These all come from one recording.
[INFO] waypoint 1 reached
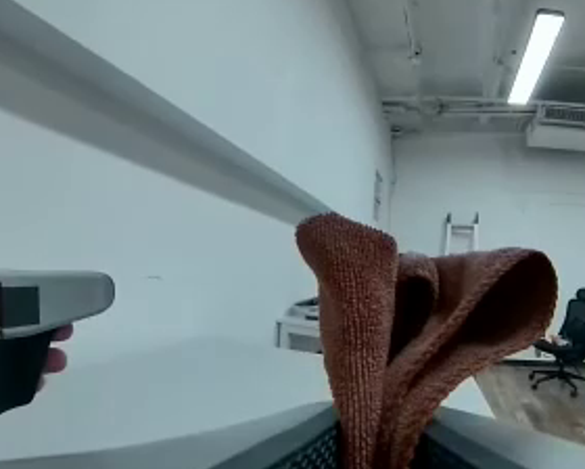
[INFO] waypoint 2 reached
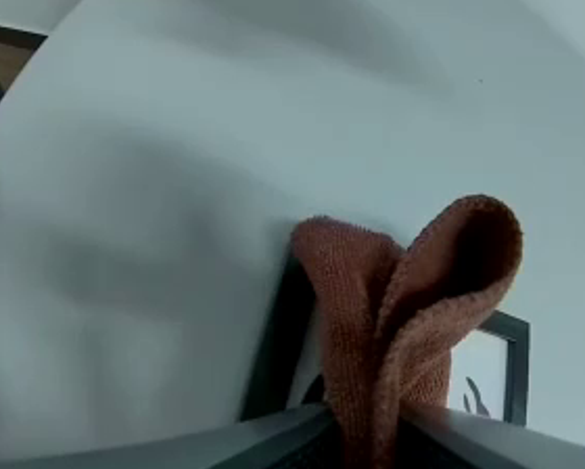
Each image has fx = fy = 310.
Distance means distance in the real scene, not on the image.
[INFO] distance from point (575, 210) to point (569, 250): 0.06 m
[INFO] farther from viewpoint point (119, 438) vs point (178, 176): Point (178, 176)
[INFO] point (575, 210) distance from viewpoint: 0.23 m
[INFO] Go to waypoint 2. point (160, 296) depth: 0.12 m
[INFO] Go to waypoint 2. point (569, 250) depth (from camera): 0.20 m
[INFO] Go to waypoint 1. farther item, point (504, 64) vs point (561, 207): Point (561, 207)
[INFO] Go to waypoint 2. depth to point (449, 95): 0.22 m
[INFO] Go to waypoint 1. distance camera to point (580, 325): 2.12 m
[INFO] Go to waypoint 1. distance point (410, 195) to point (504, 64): 1.81 m
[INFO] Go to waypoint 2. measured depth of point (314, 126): 0.17 m
